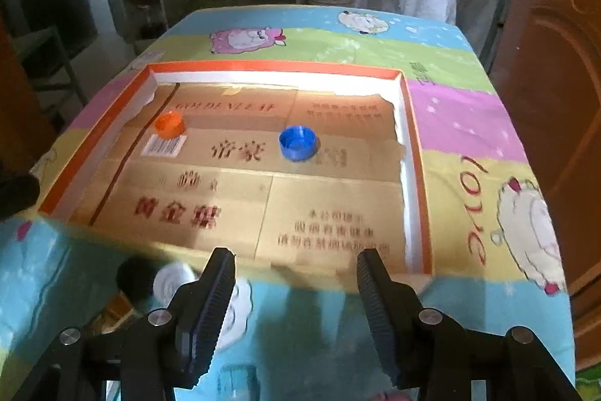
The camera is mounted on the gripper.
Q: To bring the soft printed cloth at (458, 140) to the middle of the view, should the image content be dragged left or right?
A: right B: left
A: B
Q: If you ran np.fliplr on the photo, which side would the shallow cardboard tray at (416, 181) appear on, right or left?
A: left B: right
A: A
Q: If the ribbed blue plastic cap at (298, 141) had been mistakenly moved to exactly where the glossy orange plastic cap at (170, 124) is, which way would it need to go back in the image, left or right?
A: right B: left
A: A
